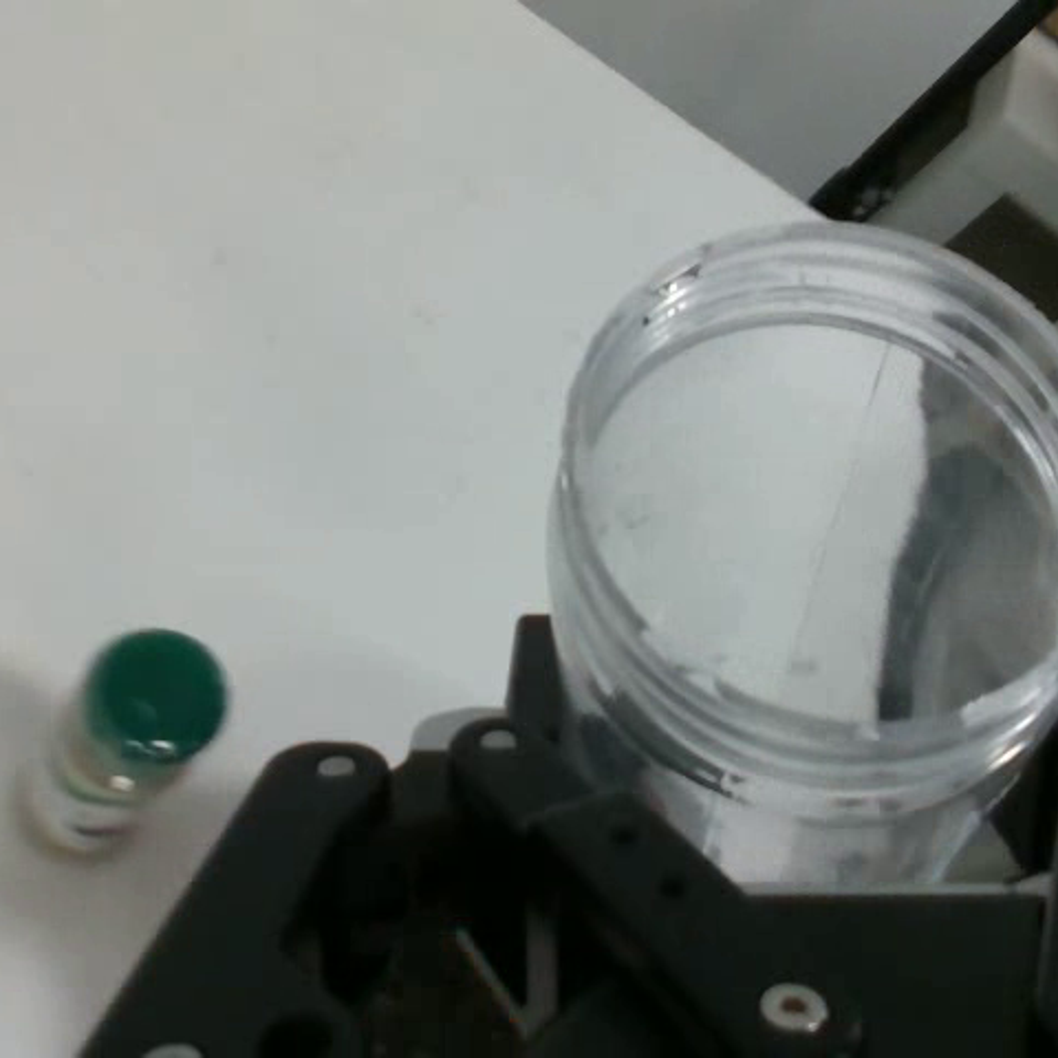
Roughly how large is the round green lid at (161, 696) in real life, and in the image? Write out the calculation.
Physical size ≈ 3.5 cm
Endpoints: (84, 696), (225, 696)
Size in the image = 225 - 84 = 141 px
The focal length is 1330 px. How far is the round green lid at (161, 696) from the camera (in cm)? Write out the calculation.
Distance from the camera = focal length * physical size / size in the image = 1330 * 3.5 / 141 = 33.0 cm
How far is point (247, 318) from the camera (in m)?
0.539
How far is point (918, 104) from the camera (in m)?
0.839
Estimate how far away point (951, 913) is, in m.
0.118
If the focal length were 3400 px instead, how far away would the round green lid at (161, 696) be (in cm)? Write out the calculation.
Distance from the camera = focal length * physical size / size in the image = 3400 * 3.5 / 141 = 84.4 cm
